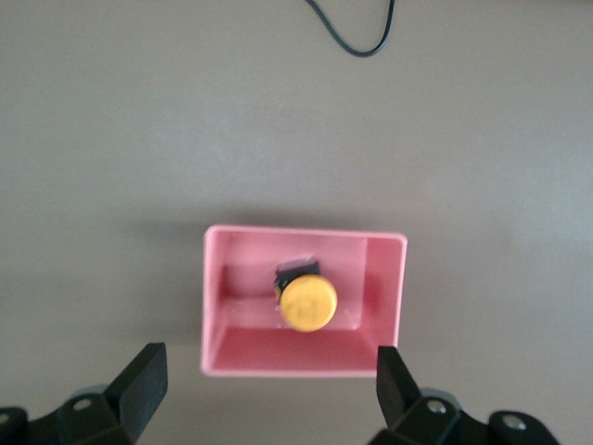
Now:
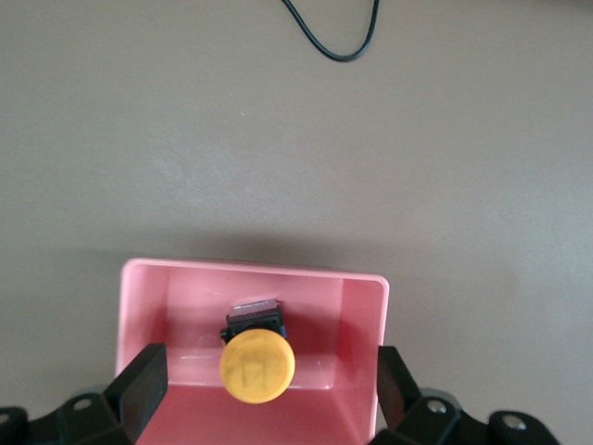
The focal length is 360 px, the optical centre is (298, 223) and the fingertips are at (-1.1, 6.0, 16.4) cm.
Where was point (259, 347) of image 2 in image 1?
[310, 287]
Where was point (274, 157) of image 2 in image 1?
[308, 141]
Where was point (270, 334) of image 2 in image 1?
[318, 278]
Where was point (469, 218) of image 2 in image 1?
[471, 186]
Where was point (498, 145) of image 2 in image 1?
[496, 123]
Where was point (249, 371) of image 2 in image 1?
[303, 306]
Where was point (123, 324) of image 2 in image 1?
[207, 277]
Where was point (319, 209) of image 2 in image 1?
[346, 183]
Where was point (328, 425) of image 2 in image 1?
[358, 352]
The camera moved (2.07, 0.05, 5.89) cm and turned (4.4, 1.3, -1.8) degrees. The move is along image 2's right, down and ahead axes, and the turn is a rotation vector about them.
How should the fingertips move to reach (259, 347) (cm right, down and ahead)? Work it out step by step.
In image 1: (310, 287)
Lens distortion: small
Corrected for the turn = (310, 287) rotated by (-4.4, -1.3, 1.8) degrees = (299, 316)
Shift in x = 299 − 259 = 40 px
Pixels from centre = 299 − 298 = 1 px
Depth = (focal length × move right − pixels from centre × move ahead) ÷ shift = (360 × 2.07 − 1 × 5.89) ÷ 40 = (745.2 − 5.89) ÷ 40 = 739.31 ÷ 40 = 18.5 cm
Right of the camera = (x − centre x) × depth ÷ focal length = (259 − 298) × 18.5 ÷ 360 = -2.0 cm
Down from the camera = (y − centre y) × depth ÷ focal length = (347 − 223) × 18.5 ÷ 360 = 6.4 cm
Offset = (right, down, depth) − fingertips = (-2.0, 6.4, 18.5) − (-1.1, 6.0, 16.4) = (-0.9, 0.4, 2.1) cm
Would the fingertips close on that exact spot? no
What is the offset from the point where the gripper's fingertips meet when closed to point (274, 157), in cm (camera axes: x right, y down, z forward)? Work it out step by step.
In image 1: (308, 141)
Lens distortion: small
Corrected for the turn = (308, 141) rotated by (-4.4, -1.3, 1.8) degrees = (302, 170)
Shift in x = 302 − 274 = 28 px
Pixels from centre = 302 − 298 = 4 px
Depth = (focal length × move right − pixels from centre × move ahead) ÷ shift = (360 × 2.07 − 4 × 5.89) ÷ 28 = (745.2 − 23.56) ÷ 28 = 721.64 ÷ 28 = 25.8 cm
Right of the camera = (x − centre x) × depth ÷ focal length = (274 − 298) × 25.8 ÷ 360 = -1.7 cm
Down from the camera = (y − centre y) × depth ÷ focal length = (157 − 223) × 25.8 ÷ 360 = -4.7 cm
Offset = (right, down, depth) − fingertips = (-1.7, -4.7, 25.8) − (-1.1, 6.0, 16.4) = (-0.6, -10.7, 9.4) cm
Would the fingertips close on that exact spot? no
